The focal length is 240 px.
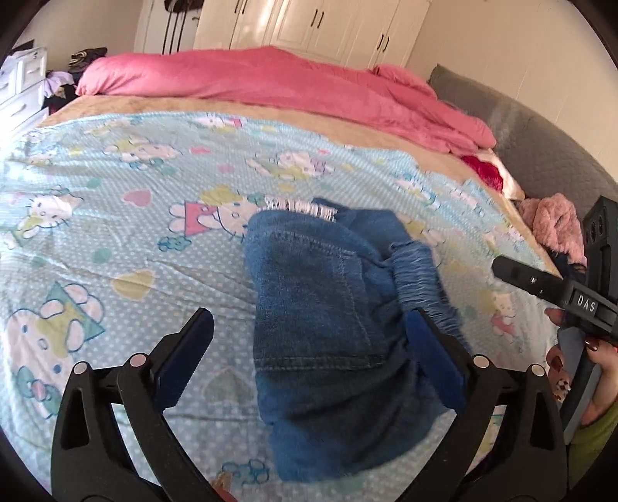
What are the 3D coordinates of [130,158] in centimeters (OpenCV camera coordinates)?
(-24.0, -11.9, 23.9)

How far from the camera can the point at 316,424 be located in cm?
8.1

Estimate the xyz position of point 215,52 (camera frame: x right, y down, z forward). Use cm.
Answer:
(-31.2, -65.5, 55.7)

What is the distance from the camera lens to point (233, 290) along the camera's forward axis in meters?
0.171

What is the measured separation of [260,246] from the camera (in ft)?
0.523

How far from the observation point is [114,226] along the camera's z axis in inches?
6.73

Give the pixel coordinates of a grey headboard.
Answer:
[541,135]

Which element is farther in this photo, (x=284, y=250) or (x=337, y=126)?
(x=337, y=126)

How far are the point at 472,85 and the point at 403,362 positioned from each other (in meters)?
2.108

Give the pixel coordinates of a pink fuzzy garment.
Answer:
[556, 224]

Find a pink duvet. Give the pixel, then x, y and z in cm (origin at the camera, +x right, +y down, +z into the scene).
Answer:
(270,80), at (-10.5, -45.9, 53.7)

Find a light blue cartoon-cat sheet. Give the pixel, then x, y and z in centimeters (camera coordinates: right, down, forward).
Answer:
(115,231), at (-18.0, -1.4, 16.8)

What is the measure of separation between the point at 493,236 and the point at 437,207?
16.1 cm

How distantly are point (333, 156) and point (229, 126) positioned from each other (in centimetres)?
20.2

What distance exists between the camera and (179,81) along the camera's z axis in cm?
44.4

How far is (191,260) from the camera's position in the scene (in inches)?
7.05

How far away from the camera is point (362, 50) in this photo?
192.5 centimetres

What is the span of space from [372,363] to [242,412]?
3.20 inches

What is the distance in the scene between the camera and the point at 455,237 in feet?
1.126

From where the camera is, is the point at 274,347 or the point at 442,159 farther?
the point at 442,159

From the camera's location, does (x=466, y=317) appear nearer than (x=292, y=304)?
No
